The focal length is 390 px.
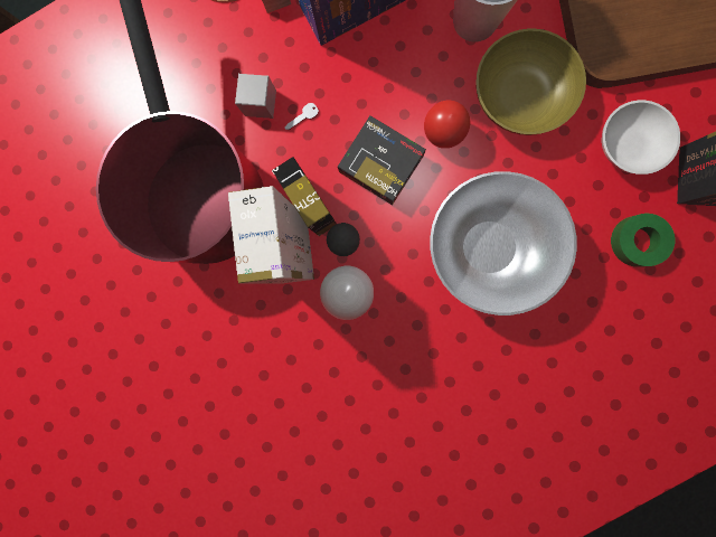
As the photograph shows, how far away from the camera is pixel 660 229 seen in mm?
483

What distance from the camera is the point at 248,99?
49.5cm

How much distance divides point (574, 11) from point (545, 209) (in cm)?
27.4

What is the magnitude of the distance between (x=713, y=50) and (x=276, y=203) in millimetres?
591

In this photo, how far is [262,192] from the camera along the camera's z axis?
354 millimetres

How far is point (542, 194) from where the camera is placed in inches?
18.33

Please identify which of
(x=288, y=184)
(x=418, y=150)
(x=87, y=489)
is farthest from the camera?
(x=87, y=489)

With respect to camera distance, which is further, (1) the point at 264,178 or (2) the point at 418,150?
(1) the point at 264,178

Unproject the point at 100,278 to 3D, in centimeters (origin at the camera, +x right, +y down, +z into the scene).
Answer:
(-35.3, 1.3, 53.7)

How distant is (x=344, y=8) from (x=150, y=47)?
0.762ft

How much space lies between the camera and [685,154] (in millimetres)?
493

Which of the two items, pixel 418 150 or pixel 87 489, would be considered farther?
pixel 87 489

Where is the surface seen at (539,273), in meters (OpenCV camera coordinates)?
(0.225, 0.006, 0.485)

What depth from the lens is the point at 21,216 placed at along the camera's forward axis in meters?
0.546

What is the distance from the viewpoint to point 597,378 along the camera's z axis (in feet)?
1.636

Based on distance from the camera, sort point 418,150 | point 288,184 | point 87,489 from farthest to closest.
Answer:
point 87,489, point 418,150, point 288,184

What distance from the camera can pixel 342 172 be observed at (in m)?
0.513

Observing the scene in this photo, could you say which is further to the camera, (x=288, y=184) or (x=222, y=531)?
(x=222, y=531)

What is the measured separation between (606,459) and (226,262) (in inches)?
21.71

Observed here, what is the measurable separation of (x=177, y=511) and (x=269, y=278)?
0.391m

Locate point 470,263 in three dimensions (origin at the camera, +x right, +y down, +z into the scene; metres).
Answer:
(0.146, -0.007, 0.508)

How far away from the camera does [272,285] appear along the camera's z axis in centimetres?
52.4

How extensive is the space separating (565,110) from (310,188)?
336mm
